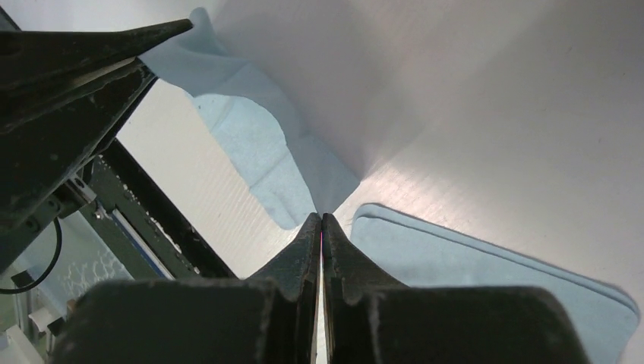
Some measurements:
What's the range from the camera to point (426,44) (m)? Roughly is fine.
0.14 m
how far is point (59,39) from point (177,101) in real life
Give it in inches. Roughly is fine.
5 in
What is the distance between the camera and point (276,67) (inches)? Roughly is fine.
7 in
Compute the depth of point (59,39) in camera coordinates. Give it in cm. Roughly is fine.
11 cm
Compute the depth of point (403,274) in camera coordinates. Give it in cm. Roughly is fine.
19 cm
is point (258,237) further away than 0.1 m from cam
yes
